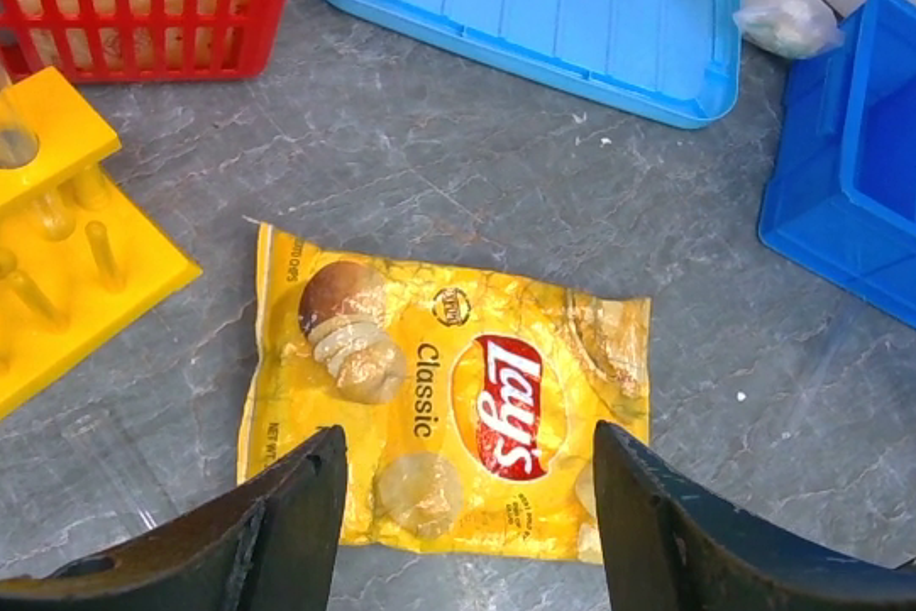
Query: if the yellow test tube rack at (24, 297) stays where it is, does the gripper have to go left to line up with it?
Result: Yes
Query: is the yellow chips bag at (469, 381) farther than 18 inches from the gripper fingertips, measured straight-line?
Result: No
